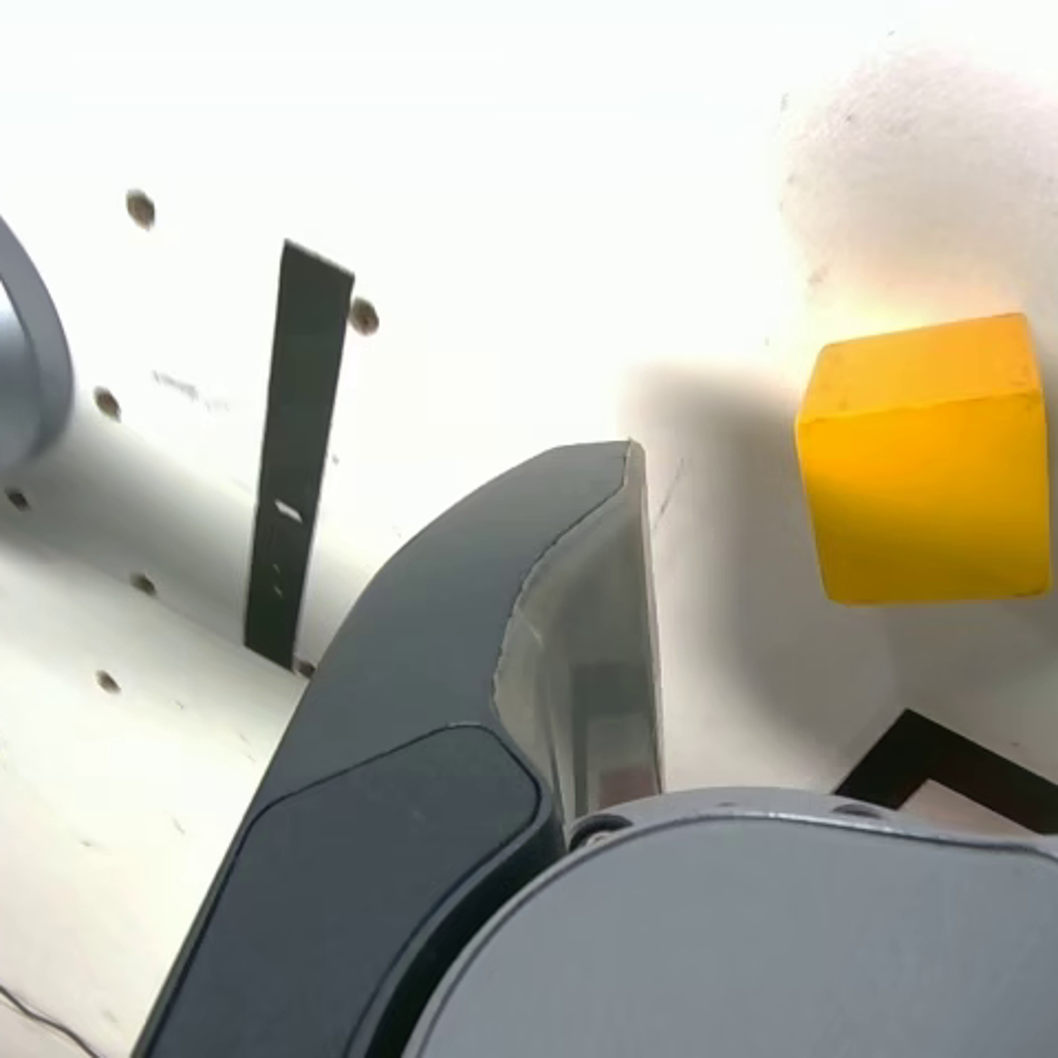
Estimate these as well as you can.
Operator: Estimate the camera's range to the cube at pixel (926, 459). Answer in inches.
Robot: roughly 5.8 inches
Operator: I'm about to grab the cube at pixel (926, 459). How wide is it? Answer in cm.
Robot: roughly 4.0 centimeters
